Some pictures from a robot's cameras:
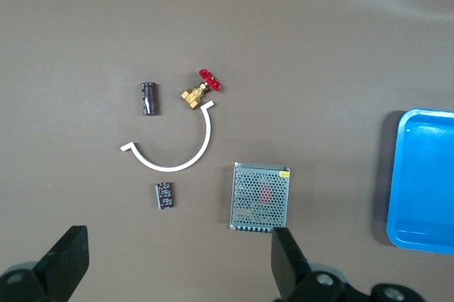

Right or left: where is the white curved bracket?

left

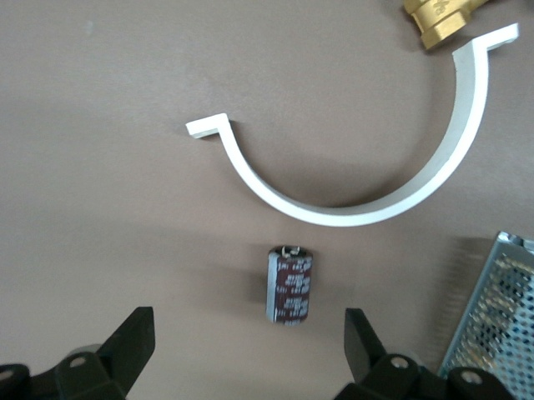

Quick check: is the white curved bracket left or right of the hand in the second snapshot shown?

right

